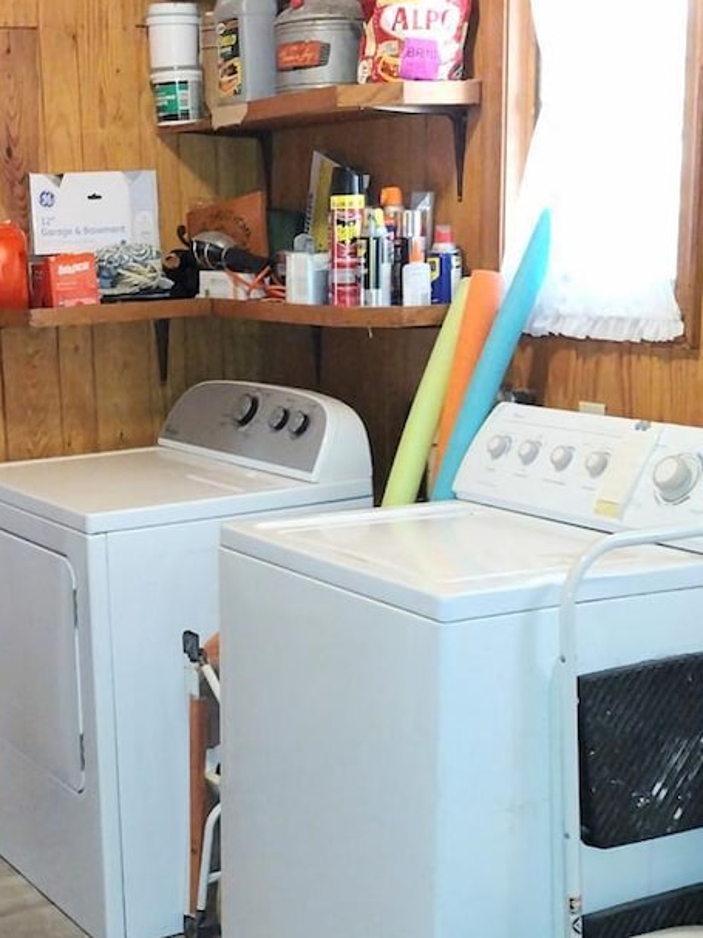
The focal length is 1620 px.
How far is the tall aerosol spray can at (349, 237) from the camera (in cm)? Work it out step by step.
Opposite edges: (349, 169), (343, 308)
Physical span ≈ 27.2 cm
Apparent span = sqrt((349 - 343)^2 + (308 - 169)^2) = 139 px
Distance from the camera = focal length * physical span / apparent span = 1620 * 27.2 / 139 = 317.0 cm
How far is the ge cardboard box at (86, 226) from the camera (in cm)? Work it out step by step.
Opposite edges: (29, 234), (160, 234)
Physical span ≈ 29.9 cm
Apparent span = 160 - 29 = 131 px
Distance from the camera = focal length * physical span / apparent span = 1620 * 29.9 / 131 = 369.8 cm
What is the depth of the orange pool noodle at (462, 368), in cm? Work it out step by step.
Opposite edges: (474, 270), (430, 490)
Physical span ≈ 41.1 cm
Apparent span = sqrt((474 - 430)^2 + (490 - 270)^2) = 224 px
Distance from the camera = focal length * physical span / apparent span = 1620 * 41.1 / 224 = 297.2 cm
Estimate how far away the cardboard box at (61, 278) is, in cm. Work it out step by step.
Opposite edges: (31, 281), (98, 281)
Physical span ≈ 14.6 cm
Apparent span = 98 - 31 = 67 px
Distance from the camera = focal length * physical span / apparent span = 1620 * 14.6 / 67 = 353.0 cm
